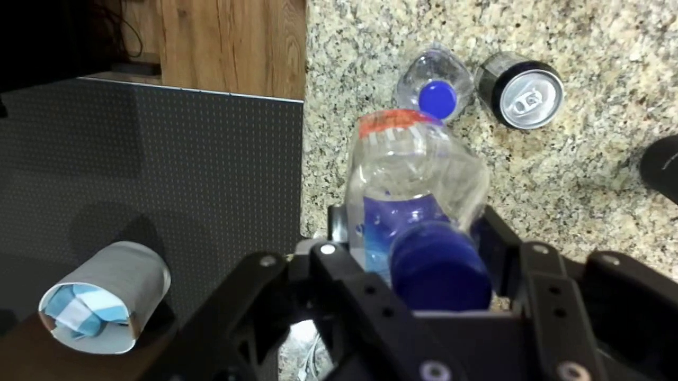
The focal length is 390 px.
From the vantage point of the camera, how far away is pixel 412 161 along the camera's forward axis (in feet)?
0.562

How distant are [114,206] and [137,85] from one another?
57.4 centimetres

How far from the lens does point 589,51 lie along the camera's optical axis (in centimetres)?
43.9

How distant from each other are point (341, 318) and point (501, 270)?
0.221 ft

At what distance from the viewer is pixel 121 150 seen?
1580mm

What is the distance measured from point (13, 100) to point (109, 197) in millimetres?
511

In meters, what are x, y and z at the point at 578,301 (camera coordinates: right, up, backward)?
(0.057, -0.026, -0.093)

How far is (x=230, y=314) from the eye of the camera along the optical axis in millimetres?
93

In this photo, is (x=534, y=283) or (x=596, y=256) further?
(x=596, y=256)

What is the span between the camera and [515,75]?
35.3cm

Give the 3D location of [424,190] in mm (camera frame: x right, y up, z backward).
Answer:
(35, 1, -164)

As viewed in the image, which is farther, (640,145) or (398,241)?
(640,145)

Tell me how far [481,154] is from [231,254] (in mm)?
1420

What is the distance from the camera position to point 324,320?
11.9cm

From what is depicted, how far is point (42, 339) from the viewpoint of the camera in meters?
1.760

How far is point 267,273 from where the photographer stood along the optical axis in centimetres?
11.0

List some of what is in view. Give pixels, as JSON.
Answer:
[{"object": "transparent bottle", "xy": [407, 203]}]

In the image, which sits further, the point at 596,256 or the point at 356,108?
the point at 356,108
